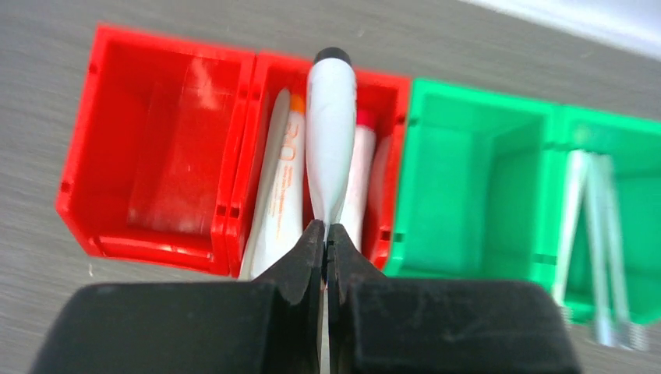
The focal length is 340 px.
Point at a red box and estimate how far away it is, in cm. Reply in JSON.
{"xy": [147, 185], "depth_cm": 31.5}
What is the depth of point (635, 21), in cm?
35.1
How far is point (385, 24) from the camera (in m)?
0.347
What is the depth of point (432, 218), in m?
0.331
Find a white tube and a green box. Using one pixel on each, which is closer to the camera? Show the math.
White tube: pixel (334, 116), depth ≈ 18.2 cm
Green box: pixel (482, 174), depth ≈ 33.8 cm
Compare the depths: 18.2 < 33.8
Closer: white tube
